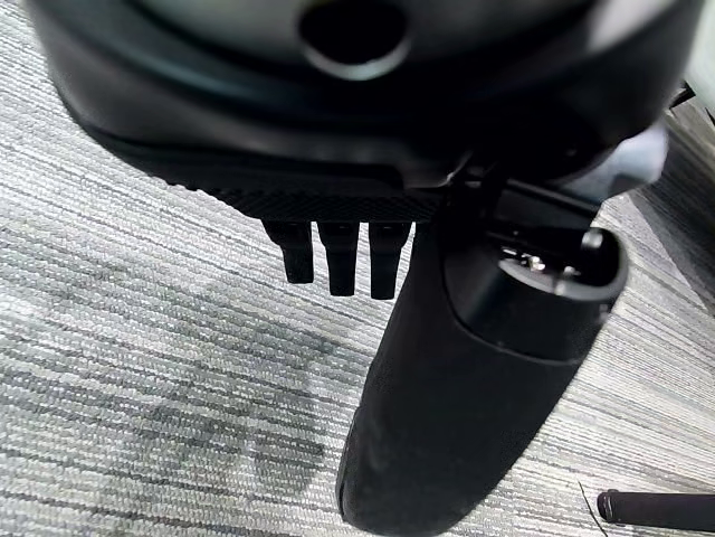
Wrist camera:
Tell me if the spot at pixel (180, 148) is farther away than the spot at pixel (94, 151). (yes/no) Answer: no
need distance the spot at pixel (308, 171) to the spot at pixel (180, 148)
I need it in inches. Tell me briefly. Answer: Approximately 0.8 inches.
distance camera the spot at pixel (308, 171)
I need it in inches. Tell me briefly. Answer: It's roughly 2.2 inches from the lens.
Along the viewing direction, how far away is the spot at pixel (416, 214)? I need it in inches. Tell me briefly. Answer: The spot at pixel (416, 214) sits about 2.9 inches away.
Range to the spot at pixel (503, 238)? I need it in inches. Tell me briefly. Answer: It's 2.2 inches away.
